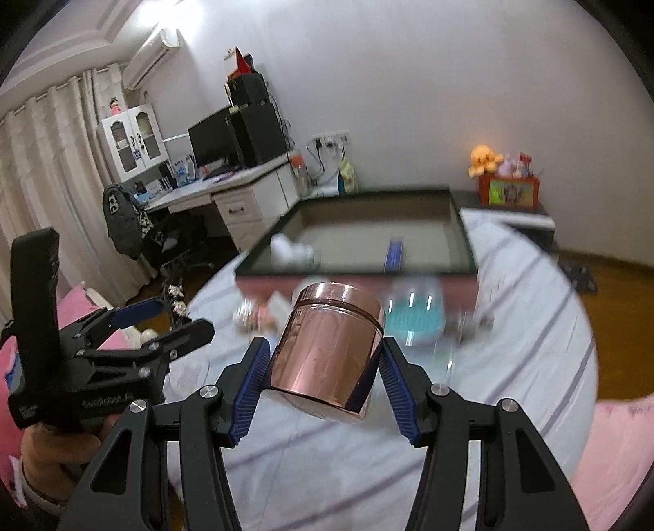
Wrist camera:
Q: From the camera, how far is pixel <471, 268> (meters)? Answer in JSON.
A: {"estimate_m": 0.201}
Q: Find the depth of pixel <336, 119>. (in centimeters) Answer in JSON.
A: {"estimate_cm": 126.0}
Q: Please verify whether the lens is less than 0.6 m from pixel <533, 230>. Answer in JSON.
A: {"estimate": false}
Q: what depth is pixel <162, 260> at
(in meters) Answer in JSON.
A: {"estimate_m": 1.703}
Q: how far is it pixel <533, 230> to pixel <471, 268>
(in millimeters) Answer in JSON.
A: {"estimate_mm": 1071}
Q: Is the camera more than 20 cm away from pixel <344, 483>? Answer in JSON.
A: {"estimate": false}
